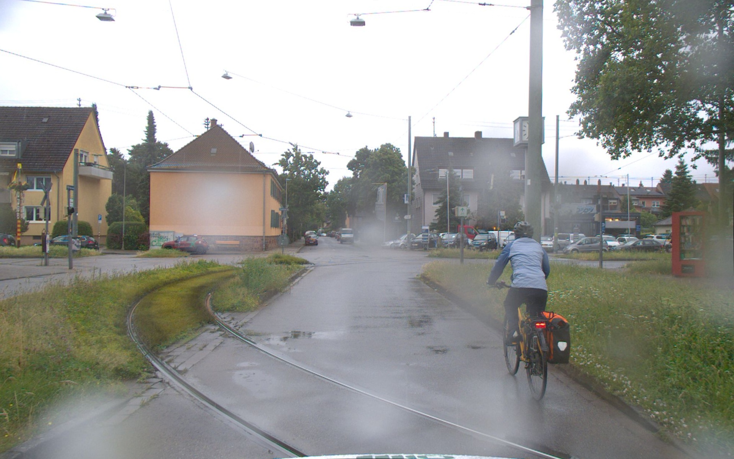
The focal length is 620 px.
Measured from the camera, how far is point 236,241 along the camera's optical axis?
5406 centimetres

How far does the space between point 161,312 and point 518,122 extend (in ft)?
40.6

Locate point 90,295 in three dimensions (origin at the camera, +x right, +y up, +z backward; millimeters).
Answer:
(-5615, -1319, -12280)

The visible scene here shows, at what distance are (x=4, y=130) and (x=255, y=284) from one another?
190 ft

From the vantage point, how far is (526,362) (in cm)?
587

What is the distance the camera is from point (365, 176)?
73144mm

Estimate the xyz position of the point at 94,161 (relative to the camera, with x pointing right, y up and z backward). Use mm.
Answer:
(-28632, 6307, -63387)

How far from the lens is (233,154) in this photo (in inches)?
2183

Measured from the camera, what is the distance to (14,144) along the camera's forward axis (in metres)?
57.3

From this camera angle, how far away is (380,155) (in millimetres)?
72371

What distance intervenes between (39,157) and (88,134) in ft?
19.1

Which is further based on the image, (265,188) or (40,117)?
(40,117)

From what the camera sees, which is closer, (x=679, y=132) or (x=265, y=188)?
(x=679, y=132)

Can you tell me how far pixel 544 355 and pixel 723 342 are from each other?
75.7 inches

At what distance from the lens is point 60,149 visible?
190 ft

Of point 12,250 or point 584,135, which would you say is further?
point 12,250

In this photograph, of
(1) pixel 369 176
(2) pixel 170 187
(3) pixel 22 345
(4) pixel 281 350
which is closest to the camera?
(3) pixel 22 345

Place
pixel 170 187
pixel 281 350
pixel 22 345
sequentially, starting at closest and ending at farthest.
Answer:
pixel 22 345 < pixel 281 350 < pixel 170 187

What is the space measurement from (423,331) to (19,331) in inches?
227

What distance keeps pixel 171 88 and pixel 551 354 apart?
14.9m

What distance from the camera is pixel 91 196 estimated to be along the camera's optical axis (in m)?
63.0

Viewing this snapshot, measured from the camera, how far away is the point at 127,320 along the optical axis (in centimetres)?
1063

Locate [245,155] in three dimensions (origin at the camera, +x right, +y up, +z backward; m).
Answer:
(-11.51, 6.08, -55.58)
